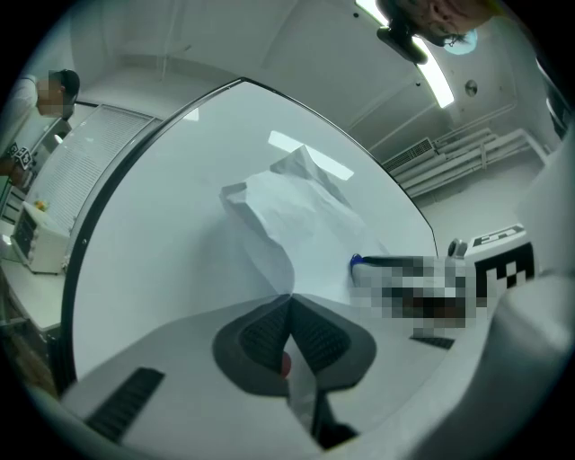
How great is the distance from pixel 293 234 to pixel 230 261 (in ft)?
0.24

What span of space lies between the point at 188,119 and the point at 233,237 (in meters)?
0.17

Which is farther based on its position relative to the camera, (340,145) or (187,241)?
(340,145)

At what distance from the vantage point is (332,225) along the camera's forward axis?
0.18 meters

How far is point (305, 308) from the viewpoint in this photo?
8.6 cm

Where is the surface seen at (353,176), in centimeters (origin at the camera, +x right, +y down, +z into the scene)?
(13.5, -10.8, 25.6)

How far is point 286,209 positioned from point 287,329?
4.70 inches

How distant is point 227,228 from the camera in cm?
12.9

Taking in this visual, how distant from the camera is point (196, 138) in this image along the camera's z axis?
12.8 cm

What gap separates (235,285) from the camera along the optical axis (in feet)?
0.35

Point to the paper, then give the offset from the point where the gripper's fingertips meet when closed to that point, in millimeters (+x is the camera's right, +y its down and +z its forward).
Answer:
(288, 216), offset (-8, -66, 44)

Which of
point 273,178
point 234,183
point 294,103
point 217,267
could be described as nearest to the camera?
point 217,267

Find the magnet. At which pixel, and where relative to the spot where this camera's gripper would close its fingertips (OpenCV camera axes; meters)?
[356, 262], offset (0.084, -0.006, 0.061)

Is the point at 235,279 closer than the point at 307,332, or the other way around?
the point at 307,332

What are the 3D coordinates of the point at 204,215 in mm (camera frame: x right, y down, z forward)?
(-77, -12, 113)

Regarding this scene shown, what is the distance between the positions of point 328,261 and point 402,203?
0.41 meters

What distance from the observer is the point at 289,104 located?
0.25 m

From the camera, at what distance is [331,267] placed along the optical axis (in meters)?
0.16

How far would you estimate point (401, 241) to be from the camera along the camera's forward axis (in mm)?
285
